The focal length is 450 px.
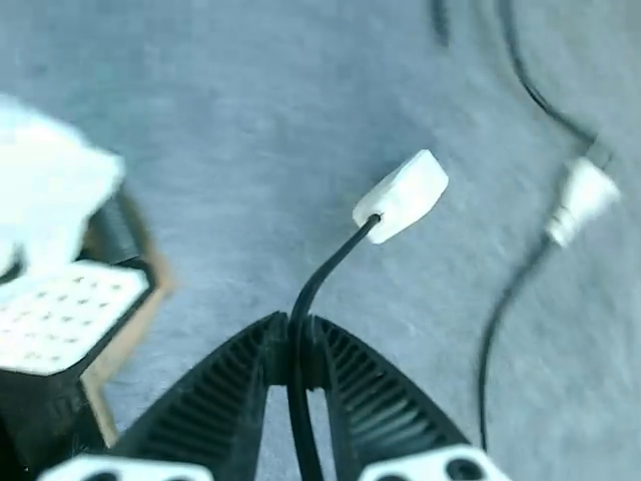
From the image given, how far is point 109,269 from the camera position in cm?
20.8

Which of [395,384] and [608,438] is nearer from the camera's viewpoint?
[395,384]

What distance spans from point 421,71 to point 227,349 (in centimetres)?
17.3

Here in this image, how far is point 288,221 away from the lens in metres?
0.224

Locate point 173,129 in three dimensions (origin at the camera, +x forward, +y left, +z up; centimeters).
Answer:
(21.9, 7.6, 5.4)

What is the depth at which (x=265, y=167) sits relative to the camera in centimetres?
22.2

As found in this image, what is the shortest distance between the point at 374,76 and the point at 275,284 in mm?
113

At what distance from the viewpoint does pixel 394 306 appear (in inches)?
9.03

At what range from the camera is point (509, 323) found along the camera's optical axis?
0.766 feet

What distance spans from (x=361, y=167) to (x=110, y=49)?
132 millimetres

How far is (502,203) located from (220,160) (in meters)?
0.142

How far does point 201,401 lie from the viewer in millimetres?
91

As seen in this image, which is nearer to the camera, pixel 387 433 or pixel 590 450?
pixel 387 433

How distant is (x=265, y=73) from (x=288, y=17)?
0.095 feet

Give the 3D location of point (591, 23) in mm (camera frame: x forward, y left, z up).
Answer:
(225, -129, 108)

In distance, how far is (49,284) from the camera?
19.9 cm

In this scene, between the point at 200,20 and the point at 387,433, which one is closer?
the point at 387,433

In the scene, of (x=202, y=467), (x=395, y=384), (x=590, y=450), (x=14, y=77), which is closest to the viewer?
(x=202, y=467)

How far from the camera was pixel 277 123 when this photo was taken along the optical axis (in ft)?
0.727

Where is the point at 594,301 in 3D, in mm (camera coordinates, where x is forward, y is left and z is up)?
(236, -137, -31)

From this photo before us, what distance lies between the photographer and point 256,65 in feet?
0.721

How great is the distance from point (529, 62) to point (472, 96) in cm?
3.3

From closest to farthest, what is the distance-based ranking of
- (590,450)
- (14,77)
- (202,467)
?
(202,467) → (14,77) → (590,450)
